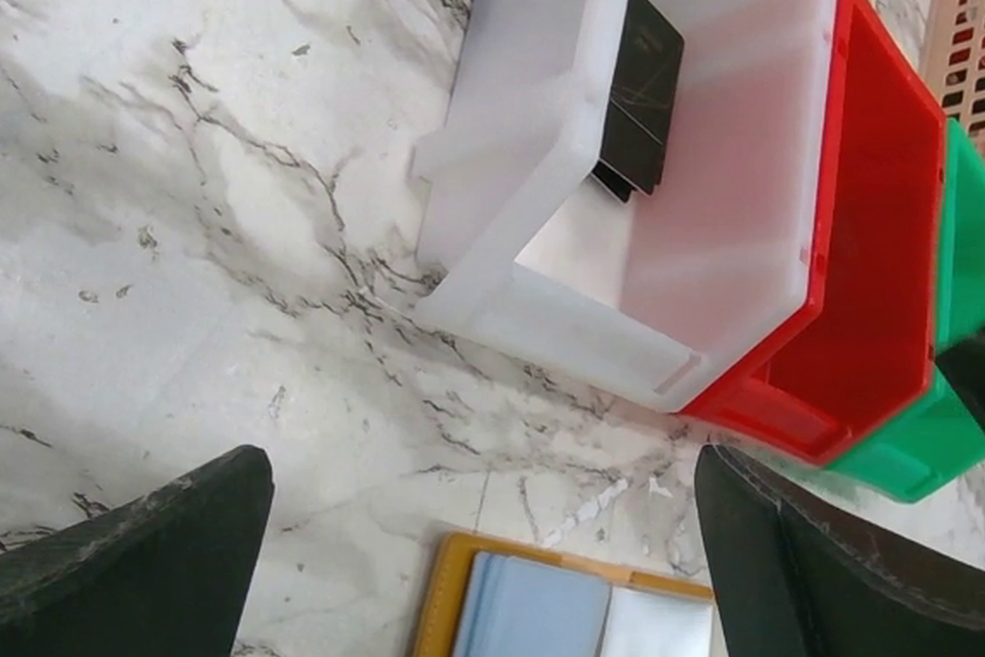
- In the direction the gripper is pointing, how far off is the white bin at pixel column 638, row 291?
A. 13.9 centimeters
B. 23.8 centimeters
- A
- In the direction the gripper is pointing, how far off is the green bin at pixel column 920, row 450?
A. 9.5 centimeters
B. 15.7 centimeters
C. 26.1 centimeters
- B
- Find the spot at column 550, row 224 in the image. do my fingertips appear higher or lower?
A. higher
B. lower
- B
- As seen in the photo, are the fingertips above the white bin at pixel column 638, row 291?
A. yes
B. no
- B
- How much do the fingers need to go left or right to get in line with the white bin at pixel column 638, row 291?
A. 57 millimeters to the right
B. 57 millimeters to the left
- A
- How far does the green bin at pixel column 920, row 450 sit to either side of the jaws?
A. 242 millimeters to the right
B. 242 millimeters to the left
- A
